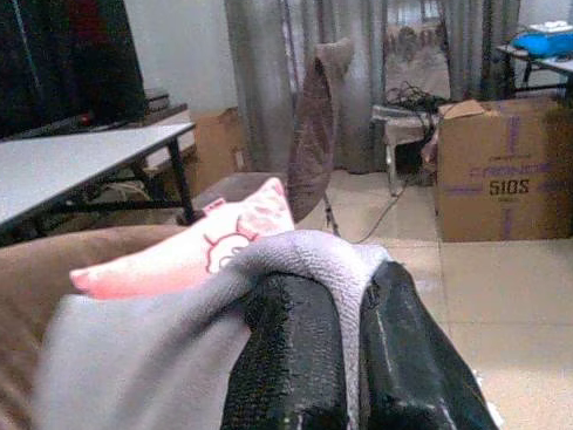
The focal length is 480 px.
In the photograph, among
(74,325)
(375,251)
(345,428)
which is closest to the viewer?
(345,428)

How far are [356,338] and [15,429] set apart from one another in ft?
1.91

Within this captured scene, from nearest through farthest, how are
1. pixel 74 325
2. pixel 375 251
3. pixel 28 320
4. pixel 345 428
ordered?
pixel 345 428 → pixel 375 251 → pixel 74 325 → pixel 28 320

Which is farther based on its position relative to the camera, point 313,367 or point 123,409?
point 123,409

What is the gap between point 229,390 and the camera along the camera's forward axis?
6.6 centimetres

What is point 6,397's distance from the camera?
0.53 meters

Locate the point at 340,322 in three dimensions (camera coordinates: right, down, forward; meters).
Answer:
(0.009, 0.017, 0.075)

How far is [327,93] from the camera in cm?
136.3

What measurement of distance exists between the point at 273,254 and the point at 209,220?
53.4 cm

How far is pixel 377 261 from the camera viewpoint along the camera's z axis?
8.5 centimetres

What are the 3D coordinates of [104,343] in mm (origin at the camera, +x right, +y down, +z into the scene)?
(-50, 35, 131)

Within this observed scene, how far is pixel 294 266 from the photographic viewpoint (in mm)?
84

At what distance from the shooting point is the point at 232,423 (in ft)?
0.20

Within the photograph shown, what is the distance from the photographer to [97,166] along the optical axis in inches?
41.29

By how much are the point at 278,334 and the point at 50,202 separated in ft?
3.02

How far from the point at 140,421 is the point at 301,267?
2.34 inches

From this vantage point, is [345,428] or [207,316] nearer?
[345,428]

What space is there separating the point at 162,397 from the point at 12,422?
52.7cm

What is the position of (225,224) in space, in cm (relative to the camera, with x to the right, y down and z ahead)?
(-7.6, 1.3, 60.3)

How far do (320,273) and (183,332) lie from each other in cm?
4.1

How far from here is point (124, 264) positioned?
579 mm

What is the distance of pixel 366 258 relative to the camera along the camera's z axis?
85 mm

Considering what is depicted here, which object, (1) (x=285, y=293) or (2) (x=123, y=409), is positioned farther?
(2) (x=123, y=409)
